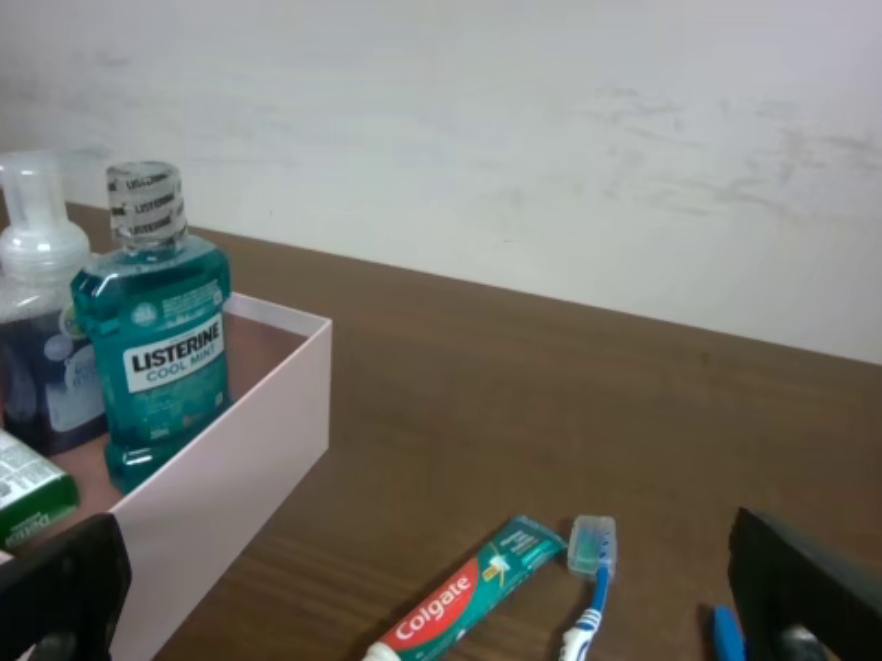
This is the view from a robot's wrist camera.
Q1. If this photo were mirrored horizontally, on which side of the gripper would the toothpaste tube appear, left or right?
A1. left

Q2. A tray lid slides in from the camera's right side. Which is hidden last: the mouthwash bottle near x=151, y=291 or the toothpaste tube?
A2. the mouthwash bottle

Q3. If the picture were flipped upside down, would the mouthwash bottle near x=151, y=291 be below the toothpaste tube?
A3. yes

Q4. Using the usual image convention with the origin at the top-left corner, which has a smaller row index: the toothpaste tube or the mouthwash bottle near x=151, y=291?
A4. the mouthwash bottle

